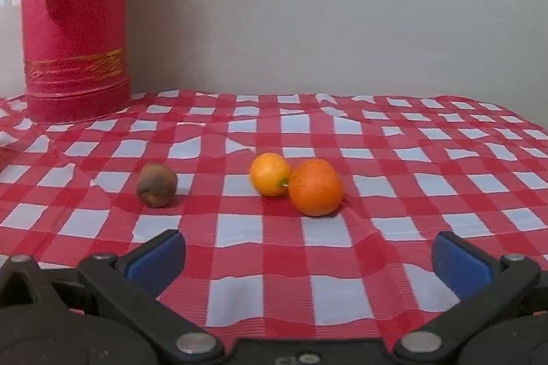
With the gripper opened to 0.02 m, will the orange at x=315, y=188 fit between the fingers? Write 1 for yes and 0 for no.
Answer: 0
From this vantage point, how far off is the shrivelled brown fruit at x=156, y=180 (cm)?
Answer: 24.2 cm
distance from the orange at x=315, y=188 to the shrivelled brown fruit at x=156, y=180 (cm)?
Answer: 10.7 cm
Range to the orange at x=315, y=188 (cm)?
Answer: 24.6 cm
